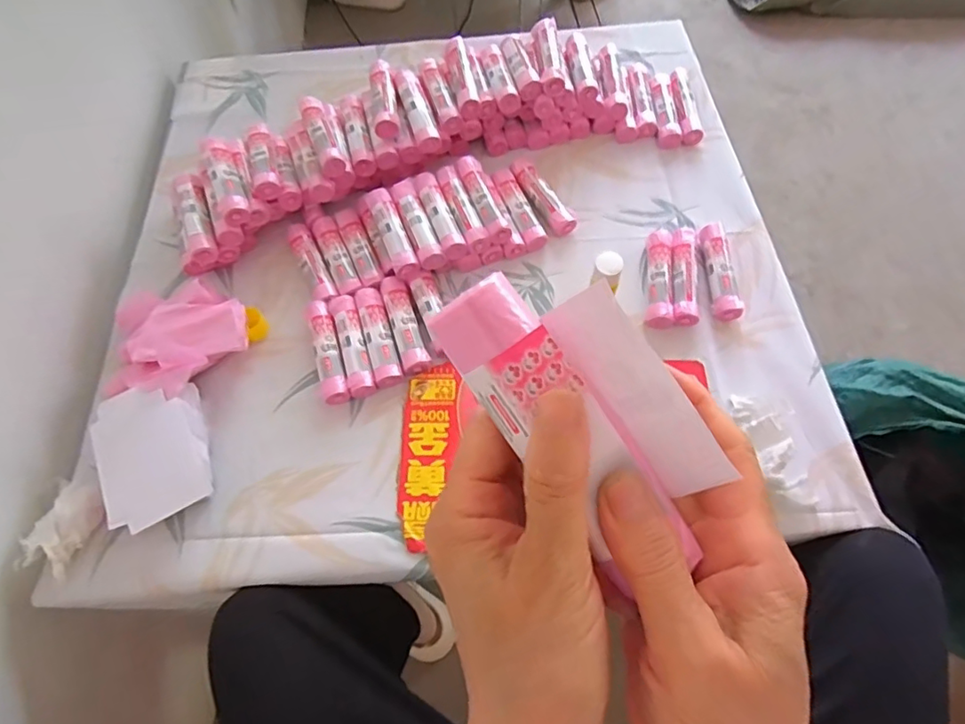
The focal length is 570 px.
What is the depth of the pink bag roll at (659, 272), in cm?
65.3
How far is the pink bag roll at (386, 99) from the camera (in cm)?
69.2
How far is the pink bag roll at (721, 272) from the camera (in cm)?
66.0
